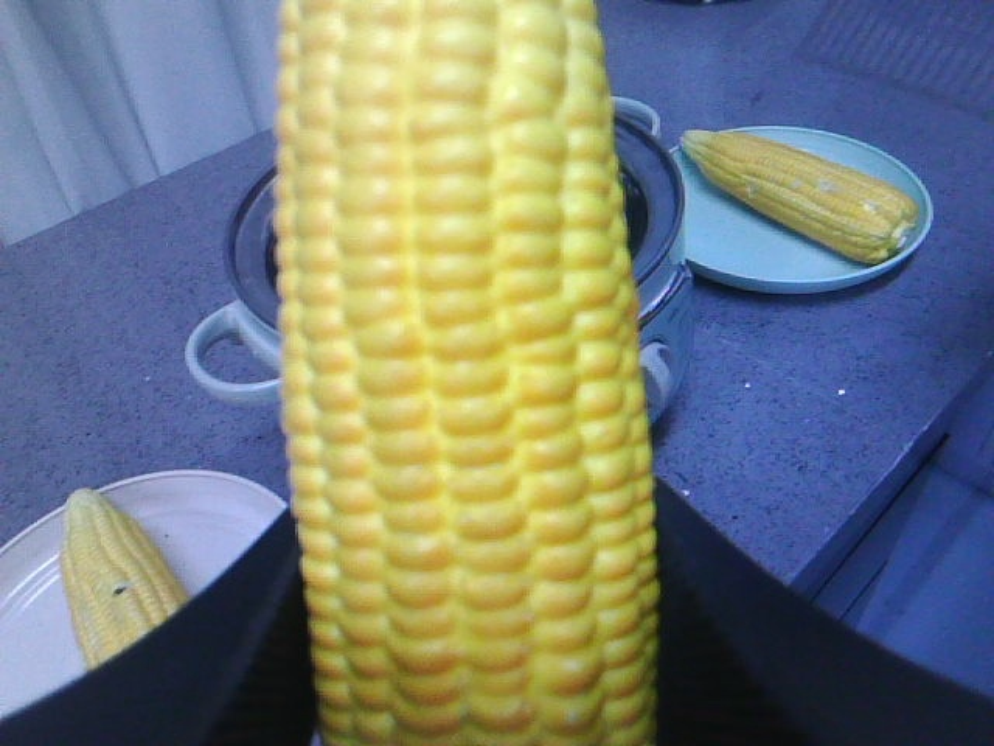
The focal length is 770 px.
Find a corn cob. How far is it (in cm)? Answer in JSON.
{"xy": [468, 358], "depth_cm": 8.7}
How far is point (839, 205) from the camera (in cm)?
51.2
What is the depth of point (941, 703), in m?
0.063
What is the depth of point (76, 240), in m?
0.660
